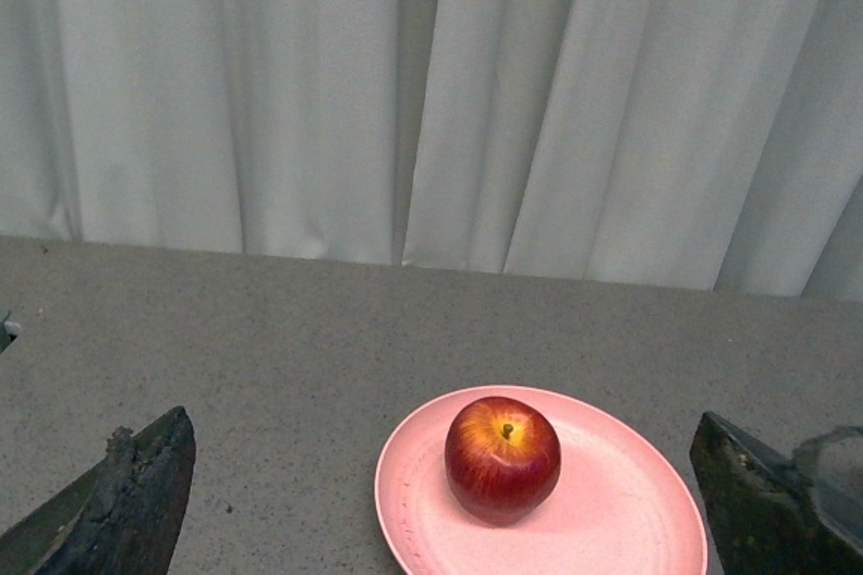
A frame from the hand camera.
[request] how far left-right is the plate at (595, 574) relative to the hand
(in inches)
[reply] 5.2 in right
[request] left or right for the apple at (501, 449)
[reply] right
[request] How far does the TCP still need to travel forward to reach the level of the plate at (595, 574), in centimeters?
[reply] 17.8 cm
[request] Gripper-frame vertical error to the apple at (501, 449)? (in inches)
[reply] 7.9 in down
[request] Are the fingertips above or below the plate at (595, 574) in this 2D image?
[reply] above
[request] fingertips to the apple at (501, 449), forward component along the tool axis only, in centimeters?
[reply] 21.7 cm
